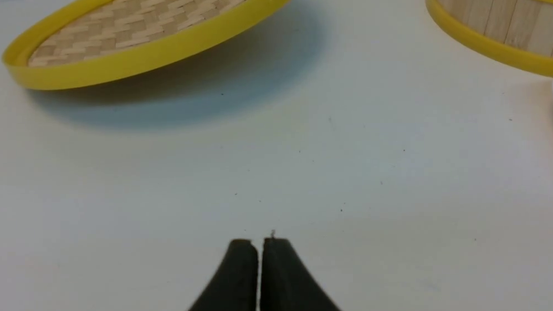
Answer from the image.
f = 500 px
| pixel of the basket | (501, 18) |
